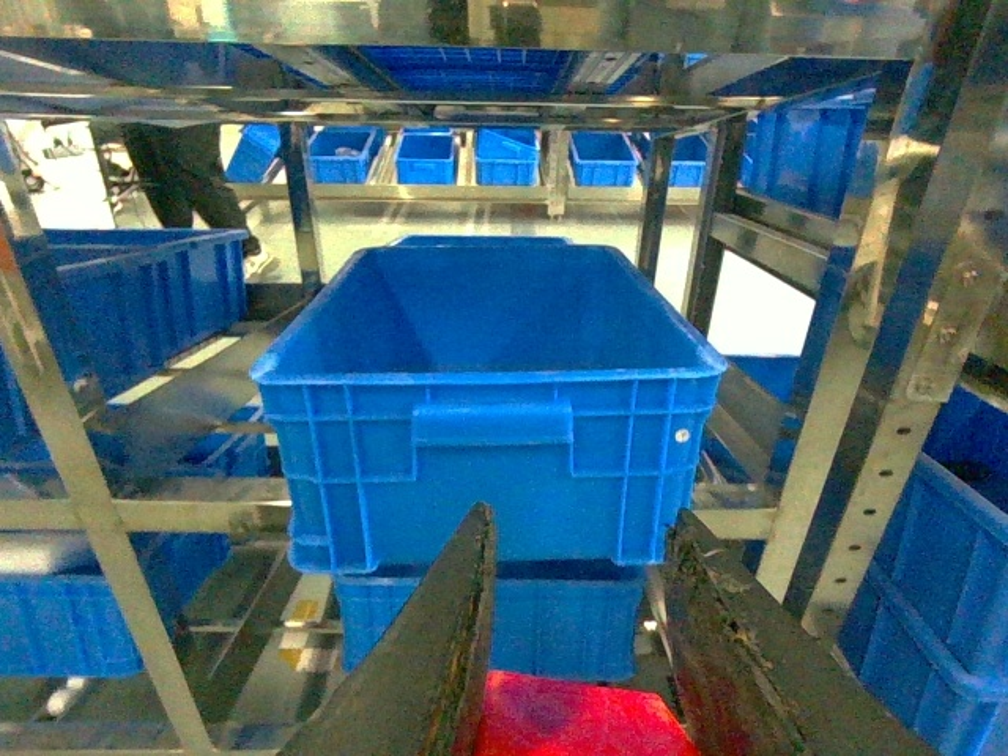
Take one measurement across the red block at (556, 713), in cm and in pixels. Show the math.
True span ≈ 2.6 cm
Edges: (482, 713), (671, 713)
Apparent span = 671 - 482 = 189 px
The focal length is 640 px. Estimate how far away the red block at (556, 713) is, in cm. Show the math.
Depth = focal length × true span / apparent span = 640 × 2.6 / 189 = 8.8 cm
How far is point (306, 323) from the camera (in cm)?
51.5
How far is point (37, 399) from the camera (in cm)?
51.0
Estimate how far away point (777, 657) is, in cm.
6.7
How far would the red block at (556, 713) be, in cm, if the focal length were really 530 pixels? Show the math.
Depth = focal length × true span / apparent span = 530 × 2.6 / 189 = 7.3 cm
